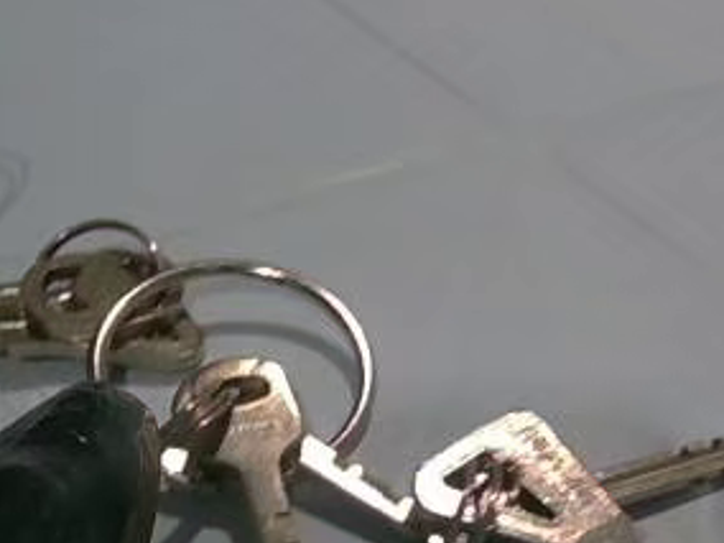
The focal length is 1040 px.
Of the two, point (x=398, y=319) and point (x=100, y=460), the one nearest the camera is point (x=100, y=460).
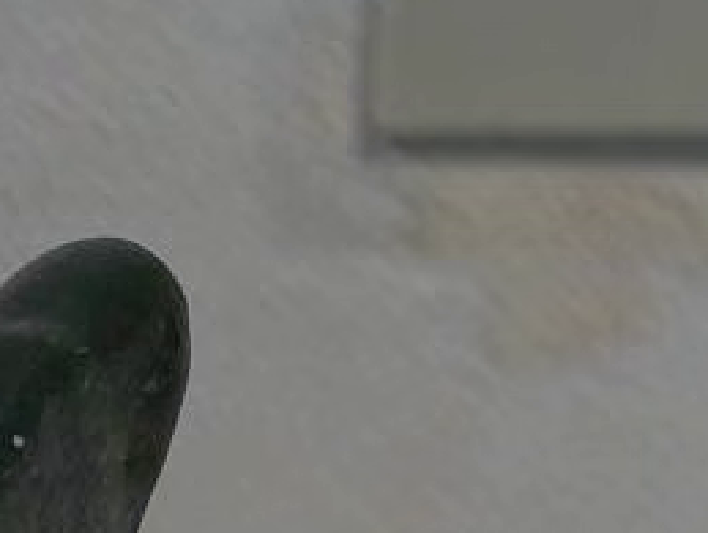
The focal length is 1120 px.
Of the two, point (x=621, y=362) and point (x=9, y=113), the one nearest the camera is point (x=9, y=113).
